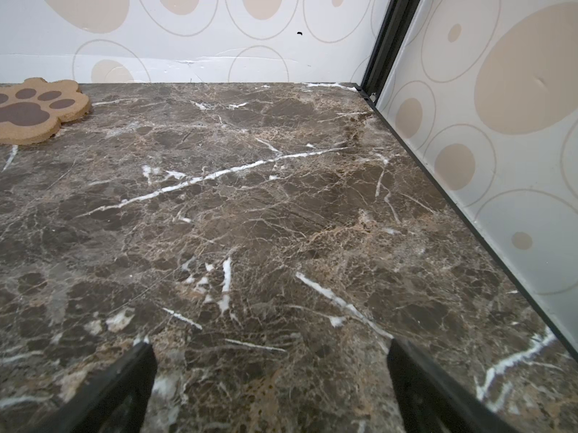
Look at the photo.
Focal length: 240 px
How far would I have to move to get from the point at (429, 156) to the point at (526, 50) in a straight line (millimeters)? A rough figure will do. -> about 138 mm
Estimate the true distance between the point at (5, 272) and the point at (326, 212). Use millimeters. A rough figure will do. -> about 246 mm
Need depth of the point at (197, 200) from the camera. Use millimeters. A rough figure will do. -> about 216 mm
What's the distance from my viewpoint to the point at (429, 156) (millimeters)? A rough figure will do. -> about 373 mm
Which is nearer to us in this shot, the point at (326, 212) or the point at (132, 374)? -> the point at (132, 374)
